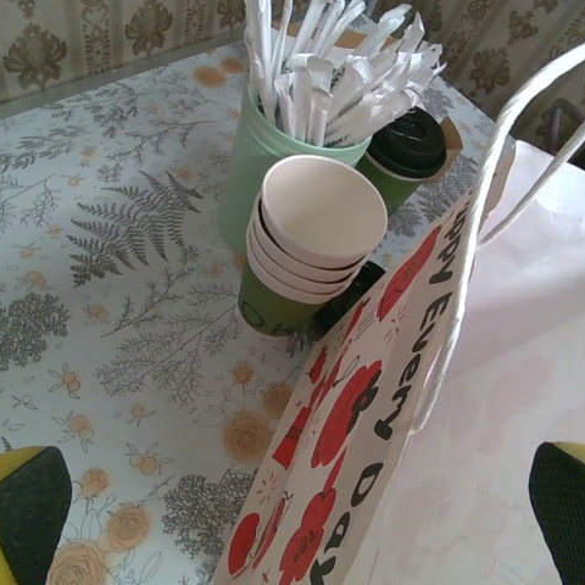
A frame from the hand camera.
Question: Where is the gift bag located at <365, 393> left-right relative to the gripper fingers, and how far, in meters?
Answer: right 0.030 meters

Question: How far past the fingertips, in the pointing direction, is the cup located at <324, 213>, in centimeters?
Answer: 29.1 centimeters

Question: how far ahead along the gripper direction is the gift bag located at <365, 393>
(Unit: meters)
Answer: 0.092 meters

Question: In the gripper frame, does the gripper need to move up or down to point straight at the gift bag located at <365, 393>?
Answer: down

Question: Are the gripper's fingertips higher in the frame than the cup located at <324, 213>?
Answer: no

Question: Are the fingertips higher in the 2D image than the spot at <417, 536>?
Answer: yes

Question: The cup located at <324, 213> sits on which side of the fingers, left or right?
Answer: right

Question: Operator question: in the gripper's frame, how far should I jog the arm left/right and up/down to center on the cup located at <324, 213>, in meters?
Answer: right 0.025 meters, down 0.034 meters

